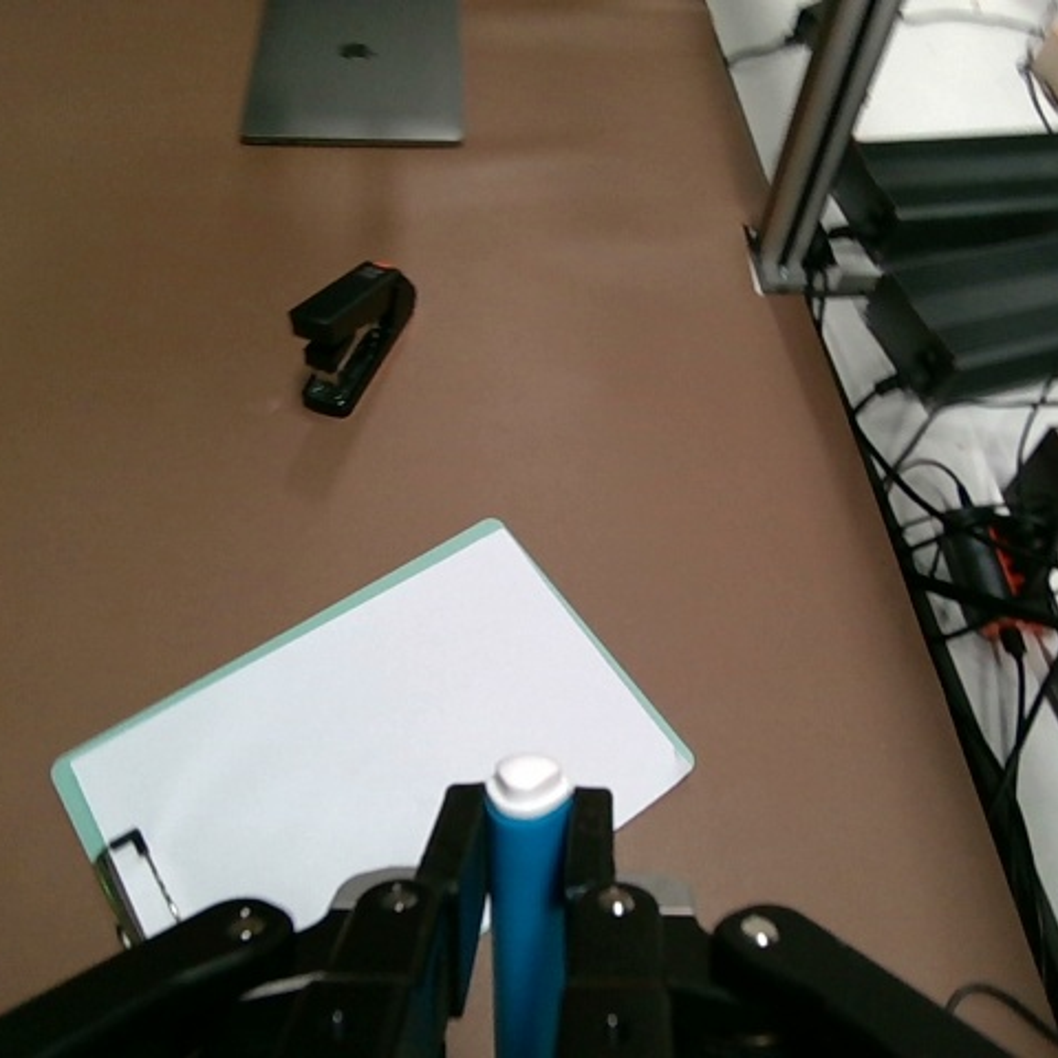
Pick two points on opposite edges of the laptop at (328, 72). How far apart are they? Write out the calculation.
True span ≈ 21.2 cm
Endpoints: (252, 72), (461, 72)
Span in pixels = 461 - 252 = 209 px
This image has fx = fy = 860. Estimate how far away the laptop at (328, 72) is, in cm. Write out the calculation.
Depth = focal length · true span / span in pixels = 860 · 21.2 / 209 = 87.2 cm
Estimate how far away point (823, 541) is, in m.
0.622
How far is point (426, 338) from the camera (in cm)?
69.3
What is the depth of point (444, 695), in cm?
52.8
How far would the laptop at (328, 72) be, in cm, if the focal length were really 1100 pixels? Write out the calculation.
Depth = focal length · true span / span in pixels = 1100 · 21.2 / 209 = 111.6 cm
